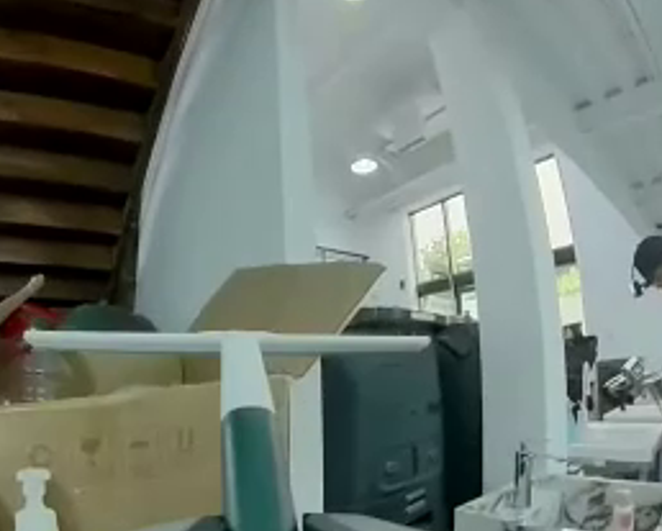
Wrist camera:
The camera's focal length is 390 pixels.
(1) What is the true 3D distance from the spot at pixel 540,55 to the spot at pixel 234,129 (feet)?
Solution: Approximately 6.6 feet.
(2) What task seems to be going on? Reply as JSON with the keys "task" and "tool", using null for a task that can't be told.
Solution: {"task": null, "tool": "T-shaped tool with a white crosswise blade and a green and white handle"}
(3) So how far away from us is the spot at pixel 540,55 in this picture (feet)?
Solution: The depth is 7.2 feet.
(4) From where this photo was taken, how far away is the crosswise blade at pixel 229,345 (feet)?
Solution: I'd say 0.5 feet.
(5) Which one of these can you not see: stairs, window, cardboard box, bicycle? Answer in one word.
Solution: Bicycle
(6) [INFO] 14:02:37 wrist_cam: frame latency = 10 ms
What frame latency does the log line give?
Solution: 10 ms
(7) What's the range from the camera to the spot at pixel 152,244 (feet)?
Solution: Depth: 6.6 feet.
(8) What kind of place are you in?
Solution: A bright indoor room with white walls
